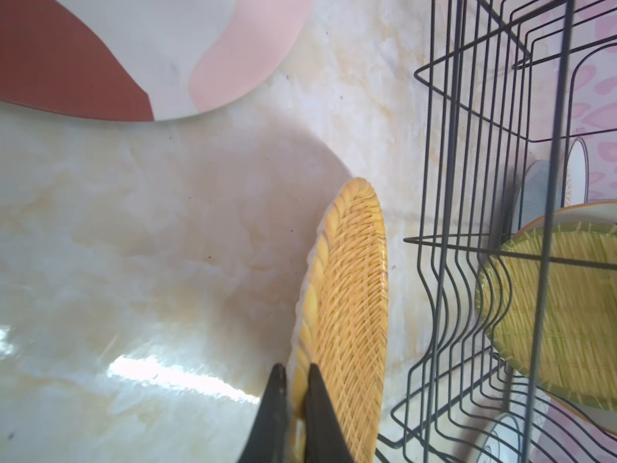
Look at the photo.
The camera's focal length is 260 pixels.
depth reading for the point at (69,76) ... 0.101 meters.
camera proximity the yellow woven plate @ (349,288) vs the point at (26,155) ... The point at (26,155).
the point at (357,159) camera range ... 0.208 meters.
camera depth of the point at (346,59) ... 0.195 meters.
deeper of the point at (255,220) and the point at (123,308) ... The point at (255,220).
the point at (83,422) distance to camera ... 0.114 meters.
